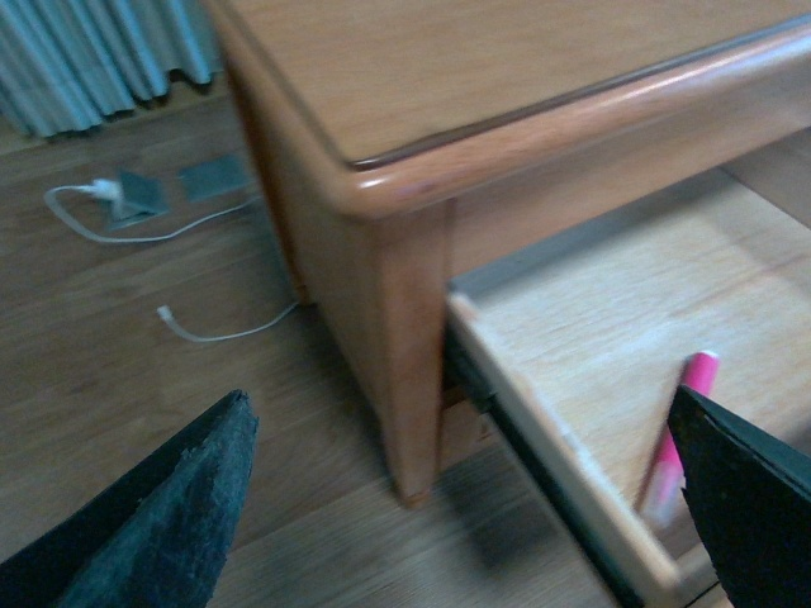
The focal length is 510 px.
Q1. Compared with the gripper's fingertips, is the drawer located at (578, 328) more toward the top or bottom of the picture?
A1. top

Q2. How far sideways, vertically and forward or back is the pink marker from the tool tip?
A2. 14.4 cm to the right, 17.9 cm down, 12.5 cm forward

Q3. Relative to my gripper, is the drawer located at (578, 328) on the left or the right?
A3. right

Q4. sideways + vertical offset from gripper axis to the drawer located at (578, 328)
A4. 12.5 cm to the right, 13.6 cm down

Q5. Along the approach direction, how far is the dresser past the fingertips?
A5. 13.1 cm

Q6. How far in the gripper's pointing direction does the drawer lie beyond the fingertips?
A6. 25.1 cm

